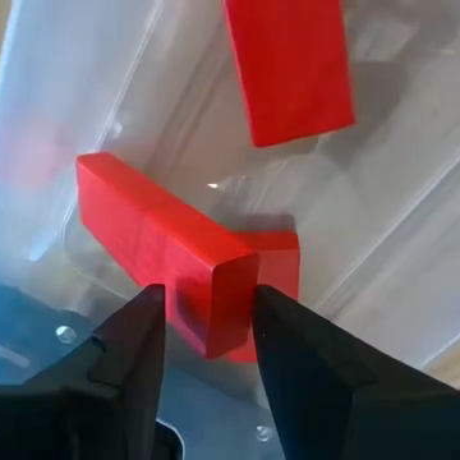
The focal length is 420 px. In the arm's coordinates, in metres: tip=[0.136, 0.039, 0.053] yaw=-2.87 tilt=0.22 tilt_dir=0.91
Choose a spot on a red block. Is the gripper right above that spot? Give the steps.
Red block: pixel (286, 32)
Where the gripper would land: (216, 305)
Error right in the image ~ 0.013 m
Error up in the image ~ 0.065 m
Image right, in the arm's axes = (cos(yaw), sin(yaw)) = (cos(-2.87), sin(-2.87)) = (-0.963, -0.268)
Image up, in the arm's axes = (-sin(yaw), cos(yaw)) = (0.268, -0.963)
Move = error right * image right + error up * image up = 0.013 * (-0.963, -0.268) + 0.065 * (0.268, -0.963) = (0.005, -0.066) m
Target = tip + move = (0.136, 0.039) + (0.005, -0.066) = (0.141, -0.027) m
Distance to move = sqrt(0.005**2 + (-0.066)**2) = 0.066 m
Lined up (within 0.02 m)? 0.066 >= 0.02, so no
